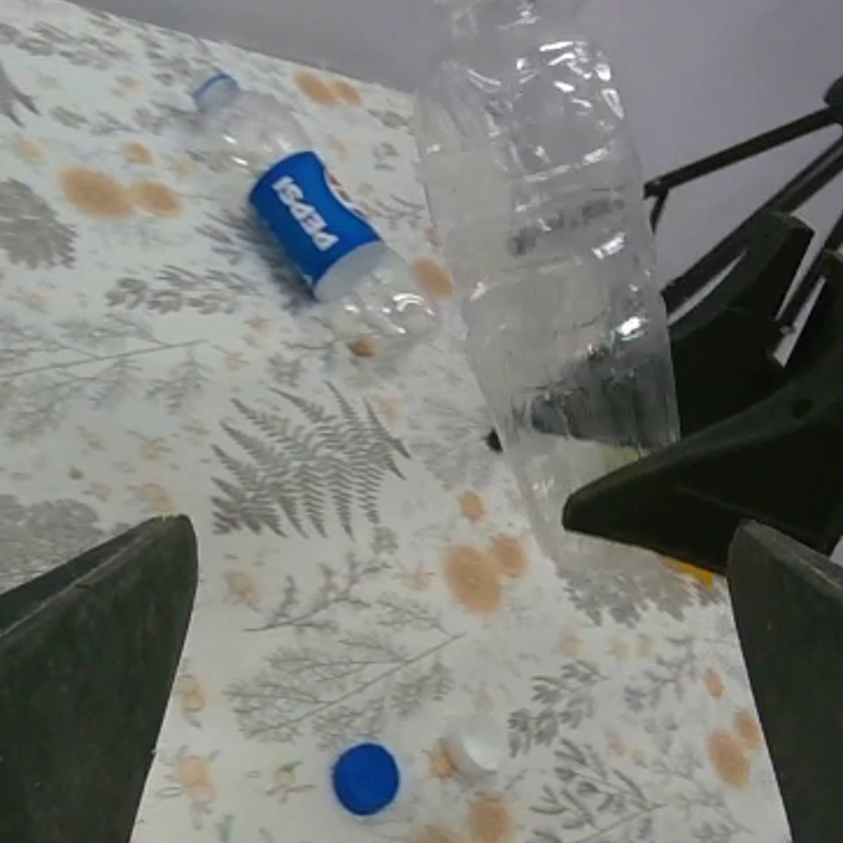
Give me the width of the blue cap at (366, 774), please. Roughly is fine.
The blue cap at (366, 774): about 0.03m.

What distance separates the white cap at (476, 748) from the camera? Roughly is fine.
It's roughly 0.46m from the lens.

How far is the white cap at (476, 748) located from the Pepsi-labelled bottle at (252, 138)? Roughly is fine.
It's about 0.41m.

